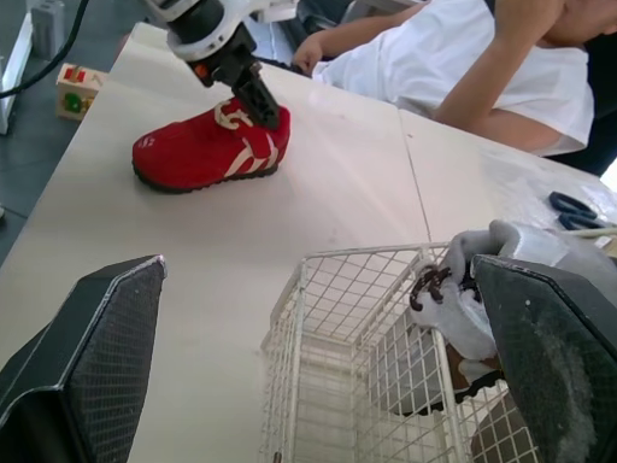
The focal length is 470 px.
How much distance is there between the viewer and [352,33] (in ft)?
3.665

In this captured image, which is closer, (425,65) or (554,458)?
(554,458)

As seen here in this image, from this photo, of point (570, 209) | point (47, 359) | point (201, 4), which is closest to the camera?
point (47, 359)

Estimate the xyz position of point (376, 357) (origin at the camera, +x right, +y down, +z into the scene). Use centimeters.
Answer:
(4.7, 8.7, 32.5)

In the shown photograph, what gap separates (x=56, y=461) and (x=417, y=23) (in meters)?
1.064

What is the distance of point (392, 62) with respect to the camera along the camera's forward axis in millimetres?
956

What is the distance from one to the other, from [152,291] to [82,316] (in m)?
0.027

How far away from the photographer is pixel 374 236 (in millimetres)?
486

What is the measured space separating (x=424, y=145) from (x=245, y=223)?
1.117 ft

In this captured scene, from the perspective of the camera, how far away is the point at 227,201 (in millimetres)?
447

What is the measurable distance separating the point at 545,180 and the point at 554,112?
0.229 m

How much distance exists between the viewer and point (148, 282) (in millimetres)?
92

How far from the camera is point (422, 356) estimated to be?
25.2 cm

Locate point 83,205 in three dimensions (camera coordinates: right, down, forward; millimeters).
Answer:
(-188, -22, 386)

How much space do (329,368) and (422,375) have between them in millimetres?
122

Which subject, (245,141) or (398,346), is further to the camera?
(245,141)

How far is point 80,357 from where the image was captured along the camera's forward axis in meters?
0.061

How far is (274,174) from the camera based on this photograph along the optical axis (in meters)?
0.500

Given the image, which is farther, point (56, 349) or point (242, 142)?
point (242, 142)

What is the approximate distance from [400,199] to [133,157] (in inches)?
11.64

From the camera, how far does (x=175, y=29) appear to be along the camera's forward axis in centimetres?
37.5

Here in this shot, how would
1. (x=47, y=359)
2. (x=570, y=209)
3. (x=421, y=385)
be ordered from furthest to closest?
(x=570, y=209), (x=421, y=385), (x=47, y=359)

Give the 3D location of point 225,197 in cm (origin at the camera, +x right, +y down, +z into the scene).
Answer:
(-8.0, -3.4, 45.1)
